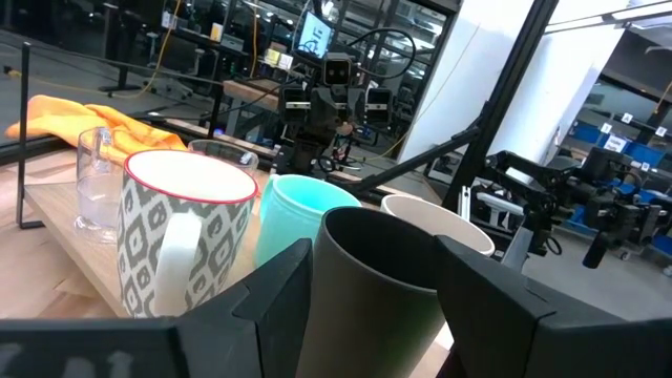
Question: How far forward of the tool tip is the black cup at (366, 284), along the tool axis?
Answer: Depth-wise, along the approach, the black cup at (366, 284) lies in front of the fingers by 21mm.

Question: Is the gripper lined up with the black cup at (366, 284) to within 10mm?
Answer: No.

